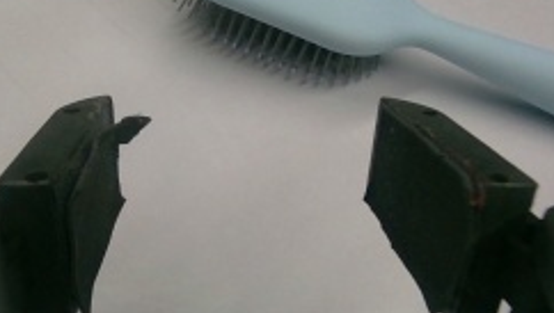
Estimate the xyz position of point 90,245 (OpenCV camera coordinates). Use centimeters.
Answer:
(-3.3, 1.6, 8.3)

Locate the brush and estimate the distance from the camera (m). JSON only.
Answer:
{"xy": [376, 12], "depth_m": 0.233}

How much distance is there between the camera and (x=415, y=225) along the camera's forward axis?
0.317ft

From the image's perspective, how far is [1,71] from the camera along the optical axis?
218 millimetres

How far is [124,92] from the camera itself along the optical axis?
22.5 cm

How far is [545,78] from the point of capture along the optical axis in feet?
0.790

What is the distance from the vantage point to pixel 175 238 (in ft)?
0.615

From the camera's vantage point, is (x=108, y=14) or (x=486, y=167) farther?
(x=108, y=14)

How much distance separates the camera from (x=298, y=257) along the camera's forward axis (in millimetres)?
193

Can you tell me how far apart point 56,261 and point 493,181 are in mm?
70

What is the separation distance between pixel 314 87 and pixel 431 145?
0.522ft

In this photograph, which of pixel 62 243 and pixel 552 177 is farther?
pixel 552 177

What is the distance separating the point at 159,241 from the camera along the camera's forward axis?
185mm

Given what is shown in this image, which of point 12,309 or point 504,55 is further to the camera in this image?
point 504,55

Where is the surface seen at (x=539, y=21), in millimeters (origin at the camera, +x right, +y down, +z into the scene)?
(153, -80, 314)

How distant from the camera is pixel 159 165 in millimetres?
205
